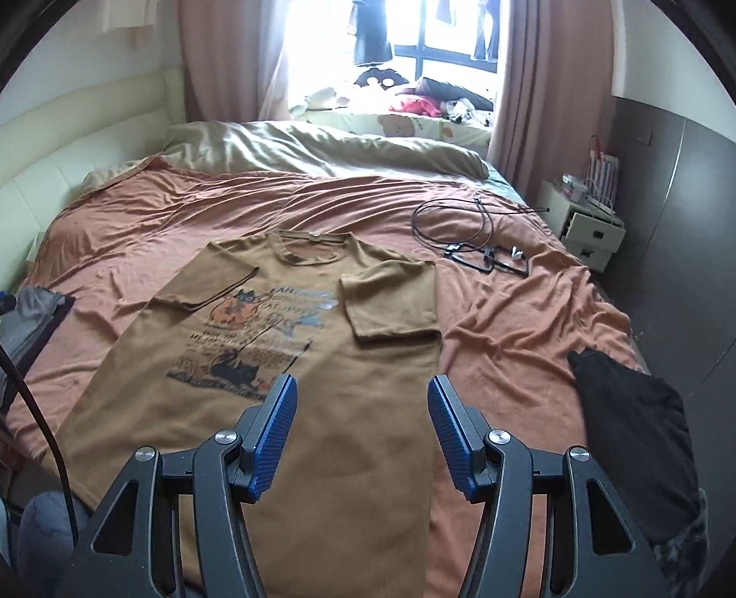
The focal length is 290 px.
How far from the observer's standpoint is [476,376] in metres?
0.377

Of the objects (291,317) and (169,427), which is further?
(291,317)

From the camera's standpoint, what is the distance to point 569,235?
4.069 ft

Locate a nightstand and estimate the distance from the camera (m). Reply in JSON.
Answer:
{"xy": [588, 225], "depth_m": 1.185}

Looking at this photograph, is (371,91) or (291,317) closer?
(291,317)

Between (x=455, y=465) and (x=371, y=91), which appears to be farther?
(x=371, y=91)

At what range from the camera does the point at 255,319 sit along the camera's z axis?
41.5 centimetres

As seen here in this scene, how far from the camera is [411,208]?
0.763 meters

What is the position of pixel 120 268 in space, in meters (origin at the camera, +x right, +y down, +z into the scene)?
(-0.581, -0.079, 0.526)

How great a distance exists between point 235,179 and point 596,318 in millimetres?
1090

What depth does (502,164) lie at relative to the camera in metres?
1.375

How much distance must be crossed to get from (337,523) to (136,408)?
0.278m

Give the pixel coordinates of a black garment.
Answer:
(635, 423)

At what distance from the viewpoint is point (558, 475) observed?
0.206ft

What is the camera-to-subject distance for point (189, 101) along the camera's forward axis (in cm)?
117.0

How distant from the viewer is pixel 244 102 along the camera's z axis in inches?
44.94

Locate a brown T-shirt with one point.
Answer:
(366, 443)

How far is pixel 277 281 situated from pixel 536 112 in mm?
1511

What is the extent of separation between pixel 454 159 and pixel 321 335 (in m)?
0.997

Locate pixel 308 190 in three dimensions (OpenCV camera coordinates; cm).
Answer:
(-17.4, -31.9, 82.9)

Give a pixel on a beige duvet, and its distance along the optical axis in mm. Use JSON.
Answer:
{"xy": [318, 148], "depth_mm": 1080}
